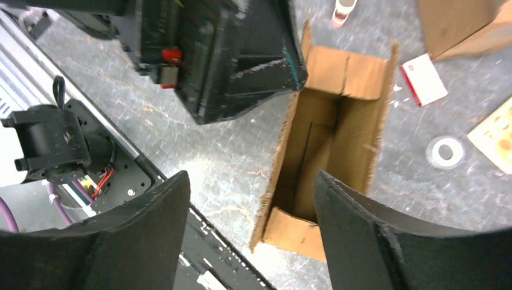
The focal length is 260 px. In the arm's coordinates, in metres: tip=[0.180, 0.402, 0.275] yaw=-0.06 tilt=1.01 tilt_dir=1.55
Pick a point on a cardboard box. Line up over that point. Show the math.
Cardboard box: at (329, 138)
Where the gripper would land: (265, 176)
Error right in the image ≈ 0.101 m
Error up in the image ≈ 0.057 m
Image right, in the arm's axes = (cos(yaw), sin(yaw)) = (cos(-0.06), sin(-0.06)) = (0.998, -0.060)
Image up, in the arm's axes = (-sin(yaw), cos(yaw)) = (0.060, 0.998)
Move = error right × image right + error up × image up = 0.101 × (0.998, -0.060) + 0.057 × (0.060, 0.998) = (0.104, 0.051) m
Target = tip + move = (0.180, 0.402) + (0.104, 0.051) = (0.284, 0.453) m
Distance to move = √(0.104² + 0.051²) = 0.116 m
Lined up before moving (within 0.02 m)? 0.116 ≥ 0.02, so no
